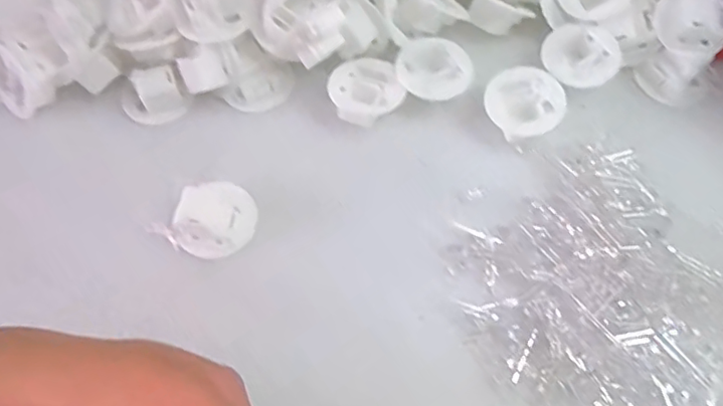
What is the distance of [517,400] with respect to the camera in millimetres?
212

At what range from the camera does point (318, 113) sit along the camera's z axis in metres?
0.265

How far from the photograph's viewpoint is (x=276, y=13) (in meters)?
0.247

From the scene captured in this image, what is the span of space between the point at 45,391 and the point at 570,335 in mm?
170

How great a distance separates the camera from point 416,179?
0.252 metres

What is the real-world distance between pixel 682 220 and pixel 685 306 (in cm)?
3.6

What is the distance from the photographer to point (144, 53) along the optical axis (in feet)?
0.827

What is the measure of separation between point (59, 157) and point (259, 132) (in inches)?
3.50

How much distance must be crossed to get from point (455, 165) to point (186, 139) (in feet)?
0.389

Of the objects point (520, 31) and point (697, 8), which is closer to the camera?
point (697, 8)

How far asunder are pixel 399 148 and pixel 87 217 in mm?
139

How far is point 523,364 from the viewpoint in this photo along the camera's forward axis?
0.216 m

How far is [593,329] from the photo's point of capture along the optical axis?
0.710ft

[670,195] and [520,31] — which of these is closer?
[670,195]

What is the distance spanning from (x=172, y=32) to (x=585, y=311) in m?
0.197

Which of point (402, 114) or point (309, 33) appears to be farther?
point (402, 114)

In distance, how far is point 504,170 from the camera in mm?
250

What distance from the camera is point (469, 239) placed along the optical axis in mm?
239

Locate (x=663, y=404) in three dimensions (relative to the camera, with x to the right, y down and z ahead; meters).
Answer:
(0.105, 0.070, 0.209)

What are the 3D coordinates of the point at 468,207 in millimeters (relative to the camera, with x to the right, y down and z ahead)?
(44, 2, 245)

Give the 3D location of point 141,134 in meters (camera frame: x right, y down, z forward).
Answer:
(-0.098, -0.031, 0.267)
